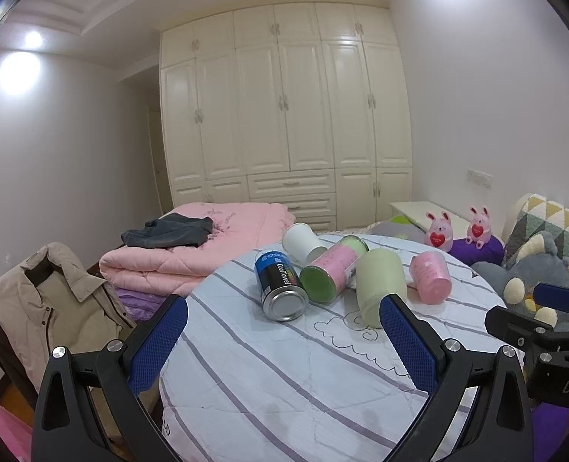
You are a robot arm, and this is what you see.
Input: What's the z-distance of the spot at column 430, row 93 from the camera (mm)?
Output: In camera coordinates, the spot at column 430, row 93 has a depth of 1364 millimetres.
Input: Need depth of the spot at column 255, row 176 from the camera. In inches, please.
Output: The distance from the camera to the spot at column 255, row 176 is 80.7 inches.
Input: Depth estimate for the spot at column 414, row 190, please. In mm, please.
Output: The camera is separated from the spot at column 414, row 190 by 1966 millimetres.
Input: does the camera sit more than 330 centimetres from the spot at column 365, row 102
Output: No.
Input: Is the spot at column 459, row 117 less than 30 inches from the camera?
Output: No.
